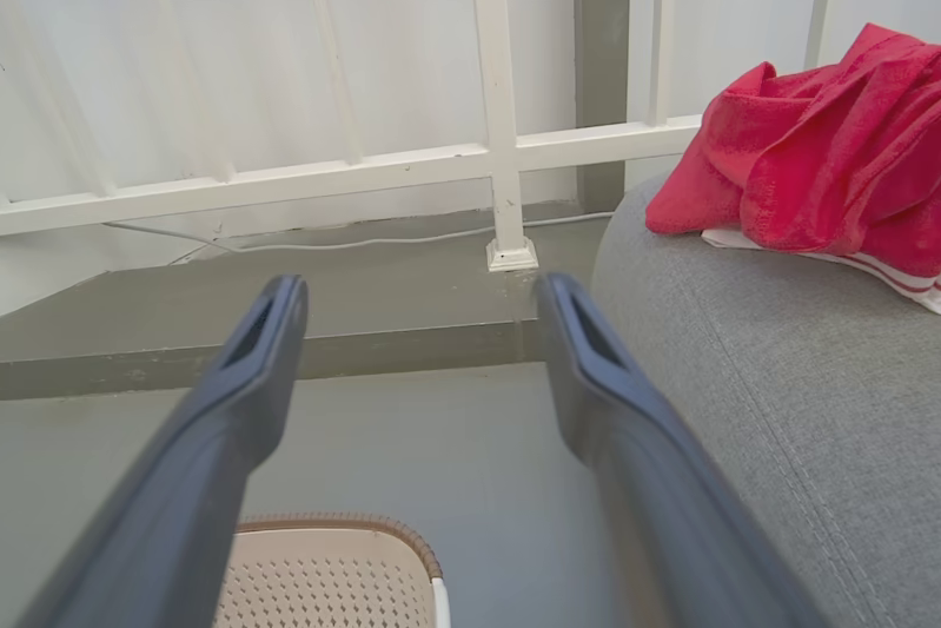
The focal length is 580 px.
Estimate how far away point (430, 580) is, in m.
0.409
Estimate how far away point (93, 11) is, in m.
0.960
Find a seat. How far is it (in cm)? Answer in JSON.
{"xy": [919, 448], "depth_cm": 22.9}
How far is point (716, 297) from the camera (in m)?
0.352
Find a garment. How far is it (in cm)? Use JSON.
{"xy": [859, 145], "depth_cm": 26.7}
